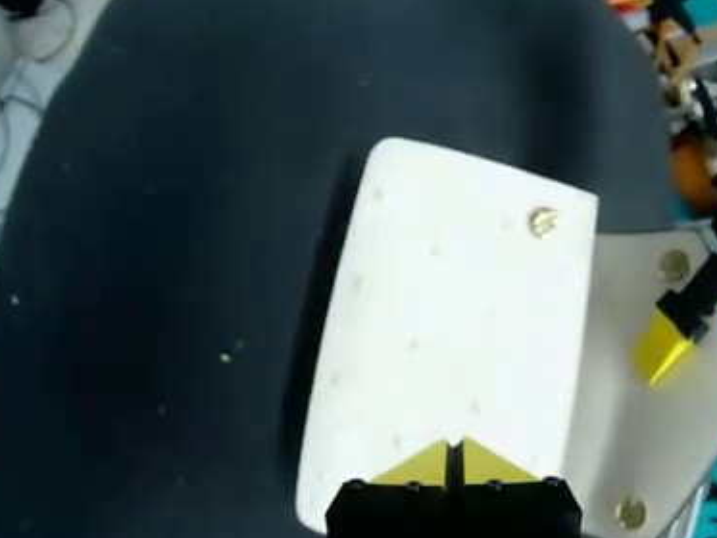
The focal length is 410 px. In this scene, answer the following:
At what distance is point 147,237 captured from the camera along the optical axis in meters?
0.196

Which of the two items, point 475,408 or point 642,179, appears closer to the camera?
point 475,408

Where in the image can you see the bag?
(454, 310)

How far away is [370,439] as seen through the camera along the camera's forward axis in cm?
17.5

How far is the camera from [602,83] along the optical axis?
41.7 centimetres

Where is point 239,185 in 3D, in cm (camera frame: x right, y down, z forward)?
(-6.9, -4.6, 22.1)

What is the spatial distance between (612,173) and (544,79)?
0.141 m

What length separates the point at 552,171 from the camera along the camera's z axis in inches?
13.47

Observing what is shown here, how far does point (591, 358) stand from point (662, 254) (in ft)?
0.248

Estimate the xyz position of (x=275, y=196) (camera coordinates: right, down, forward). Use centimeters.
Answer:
(-4.9, -4.1, 23.0)

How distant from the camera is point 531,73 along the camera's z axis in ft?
1.136

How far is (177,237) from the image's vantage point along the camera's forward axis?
20.4 centimetres

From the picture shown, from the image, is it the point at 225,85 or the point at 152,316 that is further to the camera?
the point at 225,85

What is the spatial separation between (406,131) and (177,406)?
225 millimetres

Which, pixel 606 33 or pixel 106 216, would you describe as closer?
pixel 106 216

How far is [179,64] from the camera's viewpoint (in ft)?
0.682

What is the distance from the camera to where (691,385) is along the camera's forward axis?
0.499 ft

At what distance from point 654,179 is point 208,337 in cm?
58.1
